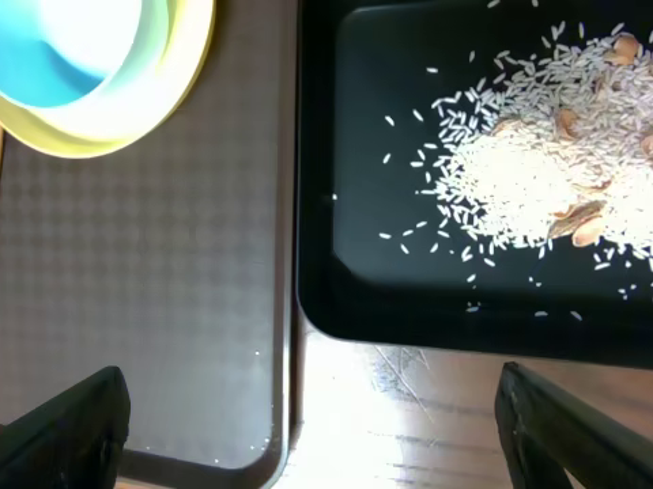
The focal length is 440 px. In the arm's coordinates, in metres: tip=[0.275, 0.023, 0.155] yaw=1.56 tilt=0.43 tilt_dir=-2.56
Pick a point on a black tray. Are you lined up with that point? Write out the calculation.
Black tray: at (384, 296)
Where the gripper would land: (376, 283)
Offset right in the image ≈ 0.005 m
Offset up in the image ≈ -0.008 m
Image right, in the arm's axes = (cos(yaw), sin(yaw)) = (cos(1.56), sin(1.56)) = (0.011, 1.000)
Image up, in the arm's axes = (-sin(yaw), cos(yaw)) = (-1.000, 0.011)
Move = offset right × image right + offset up × image up = 0.005 × (0.011, 1.000) + (-0.008) × (-1.000, 0.011) = (0.008, 0.005) m
New position = tip + move = (0.275, 0.023) + (0.008, 0.005) = (0.283, 0.028) m
Distance to move = √(0.008² + 0.005²) = 0.009 m
Lined up (within 0.02 m)? 0.009 < 0.02, so yes
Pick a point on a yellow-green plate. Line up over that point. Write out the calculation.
Yellow-green plate: at (52, 133)
Where the gripper would land: (376, 283)
Offset right in the image ≈ -0.215 m
Offset up in the image ≈ 0.091 m
Image right, in the arm's axes = (cos(yaw), sin(yaw)) = (cos(1.56), sin(1.56)) = (0.011, 1.000)
Image up, in the arm's axes = (-sin(yaw), cos(yaw)) = (-1.000, 0.011)
Move = offset right × image right + offset up × image up = -0.215 × (0.011, 1.000) + 0.091 × (-1.000, 0.011) = (-0.093, -0.214) m
New position = tip + move = (0.275, 0.023) + (-0.093, -0.214) = (0.182, -0.191) m
Distance to move = √((-0.093)² + (-0.214)²) = 0.233 m
Lined up to begin with (within 0.02 m)? 0.233 ≥ 0.02, so no
